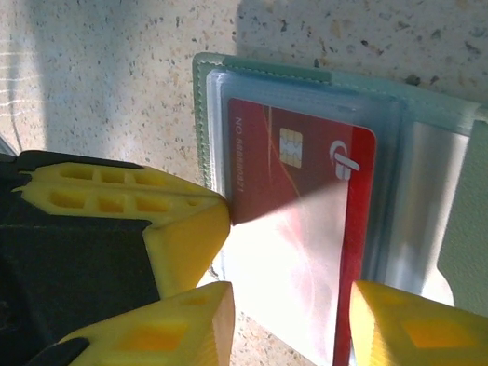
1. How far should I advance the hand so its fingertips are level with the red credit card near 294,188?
Around 1.2 in.
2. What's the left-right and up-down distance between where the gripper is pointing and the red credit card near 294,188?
0.0 in to the right / 0.6 in up.
